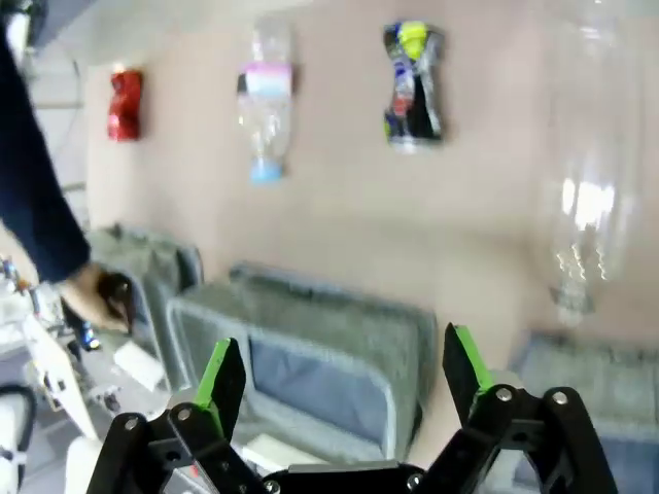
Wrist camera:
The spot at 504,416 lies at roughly 0.085 metres from the camera.
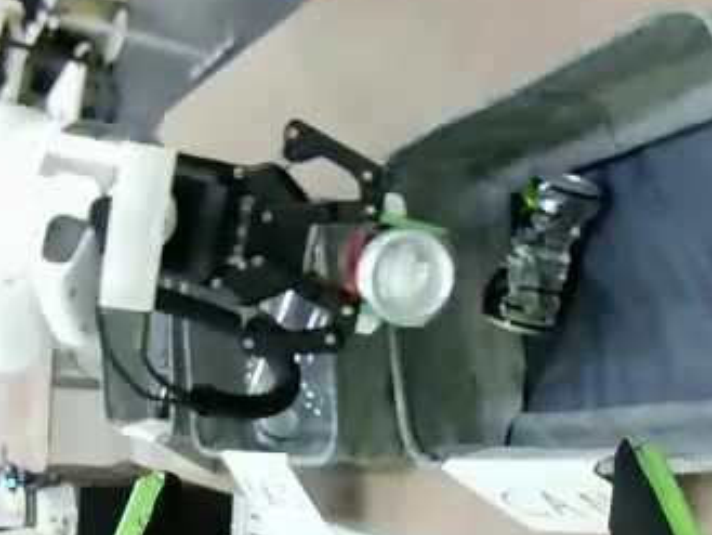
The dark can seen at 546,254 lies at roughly 0.517 metres from the camera.
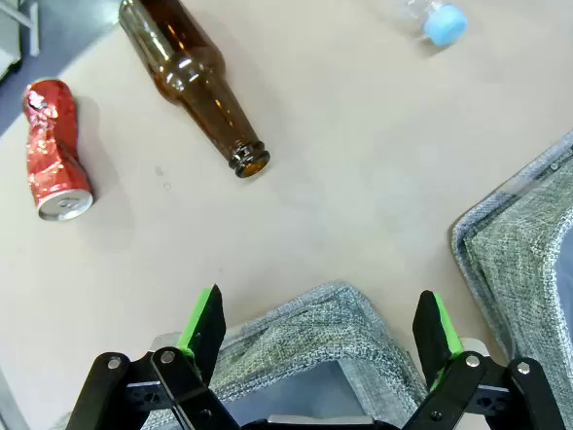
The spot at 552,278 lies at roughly 0.117 metres from the camera.
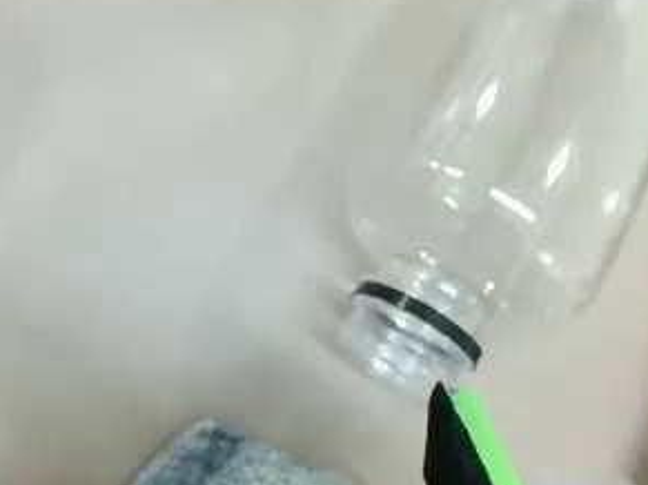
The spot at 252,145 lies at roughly 0.220 metres from the camera.
